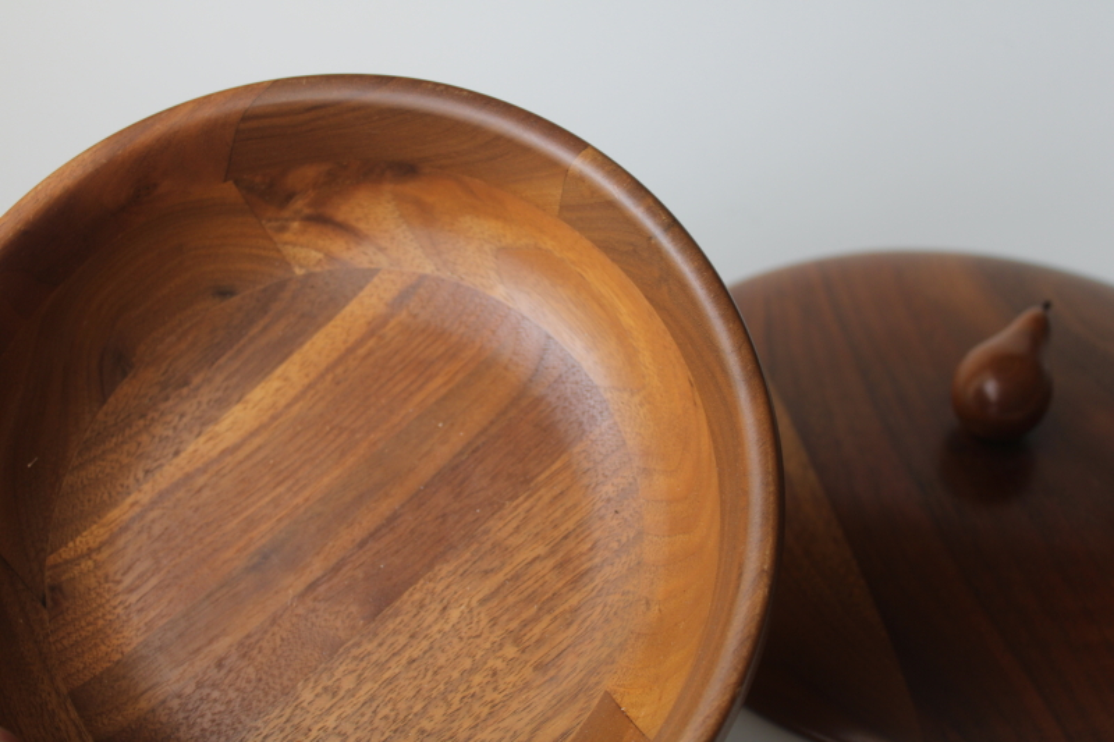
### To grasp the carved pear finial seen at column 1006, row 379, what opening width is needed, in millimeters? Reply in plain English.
The carved pear finial seen at column 1006, row 379 has a width of 33 millimeters.

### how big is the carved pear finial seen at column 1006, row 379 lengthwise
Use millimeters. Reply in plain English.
In real life, the carved pear finial seen at column 1006, row 379 is about 52 millimeters long.

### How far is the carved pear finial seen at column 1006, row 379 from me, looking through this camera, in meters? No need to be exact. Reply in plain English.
In this image, the depth of the carved pear finial seen at column 1006, row 379 is roughly 0.45 meters.

